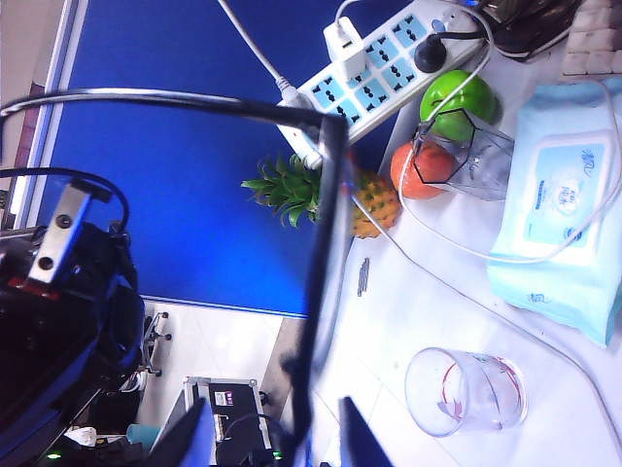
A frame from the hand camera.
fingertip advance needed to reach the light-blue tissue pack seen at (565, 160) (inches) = 12
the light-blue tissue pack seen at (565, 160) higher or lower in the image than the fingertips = higher
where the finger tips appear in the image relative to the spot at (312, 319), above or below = below
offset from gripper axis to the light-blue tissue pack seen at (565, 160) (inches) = right 9 / down 3
